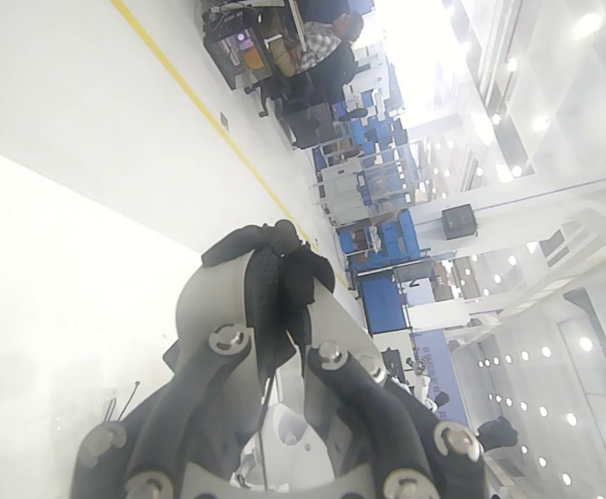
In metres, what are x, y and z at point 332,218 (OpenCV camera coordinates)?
(0.507, -0.543, 6.276)

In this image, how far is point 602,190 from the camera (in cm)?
724.5

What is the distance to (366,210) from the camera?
20.615 ft

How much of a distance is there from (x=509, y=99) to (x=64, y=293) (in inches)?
378.00

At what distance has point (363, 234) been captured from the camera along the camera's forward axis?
22.875 ft

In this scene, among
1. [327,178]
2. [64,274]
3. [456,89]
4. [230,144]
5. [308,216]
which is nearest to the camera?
[64,274]

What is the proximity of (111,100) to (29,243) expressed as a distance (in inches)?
60.39

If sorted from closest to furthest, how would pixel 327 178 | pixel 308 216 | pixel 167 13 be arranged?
pixel 167 13, pixel 308 216, pixel 327 178

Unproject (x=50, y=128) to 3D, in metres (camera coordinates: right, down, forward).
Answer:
(-0.934, -0.444, 1.270)

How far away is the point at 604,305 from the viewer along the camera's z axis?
9.16 meters

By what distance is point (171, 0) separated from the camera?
2.48 metres

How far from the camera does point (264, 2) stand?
2984 millimetres

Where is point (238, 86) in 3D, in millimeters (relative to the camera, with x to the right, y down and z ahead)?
(-621, -1547, 3371)

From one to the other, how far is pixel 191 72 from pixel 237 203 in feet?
3.16

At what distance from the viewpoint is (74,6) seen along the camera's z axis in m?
1.54

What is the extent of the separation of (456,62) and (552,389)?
828.2 cm

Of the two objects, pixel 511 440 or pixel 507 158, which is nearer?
pixel 511 440

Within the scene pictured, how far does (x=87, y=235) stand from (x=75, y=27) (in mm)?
1580

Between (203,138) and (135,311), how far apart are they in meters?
2.17

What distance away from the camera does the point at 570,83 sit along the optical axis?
755.1 cm

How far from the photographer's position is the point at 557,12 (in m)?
7.15

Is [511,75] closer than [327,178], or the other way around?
[327,178]

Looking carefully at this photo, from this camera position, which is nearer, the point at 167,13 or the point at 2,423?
the point at 2,423
